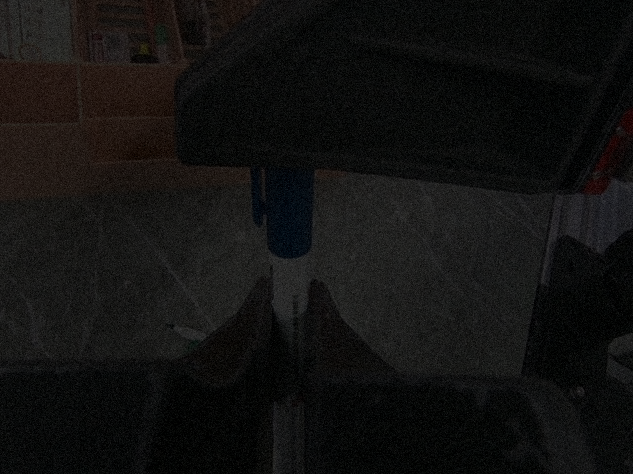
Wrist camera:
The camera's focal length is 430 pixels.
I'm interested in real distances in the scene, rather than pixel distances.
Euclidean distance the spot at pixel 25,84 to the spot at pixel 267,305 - 333 millimeters
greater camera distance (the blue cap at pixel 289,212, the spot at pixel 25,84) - The spot at pixel 25,84
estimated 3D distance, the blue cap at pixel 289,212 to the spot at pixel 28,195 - 345 millimeters
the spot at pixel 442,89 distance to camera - 83 millimeters
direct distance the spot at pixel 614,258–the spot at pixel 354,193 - 243 millimeters
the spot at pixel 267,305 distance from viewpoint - 111 millimeters
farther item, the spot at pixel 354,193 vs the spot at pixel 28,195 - The spot at pixel 354,193
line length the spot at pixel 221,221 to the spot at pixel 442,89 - 331 millimeters
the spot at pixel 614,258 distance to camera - 361 millimeters
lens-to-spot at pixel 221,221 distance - 394 millimeters
